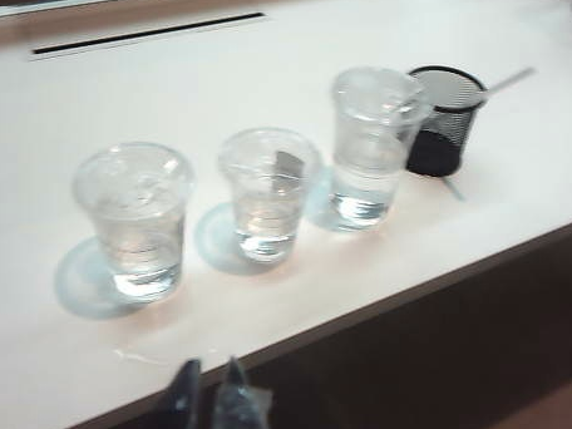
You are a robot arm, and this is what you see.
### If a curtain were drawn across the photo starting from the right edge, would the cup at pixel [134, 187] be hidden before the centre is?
no

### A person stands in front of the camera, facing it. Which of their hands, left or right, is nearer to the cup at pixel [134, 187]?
right

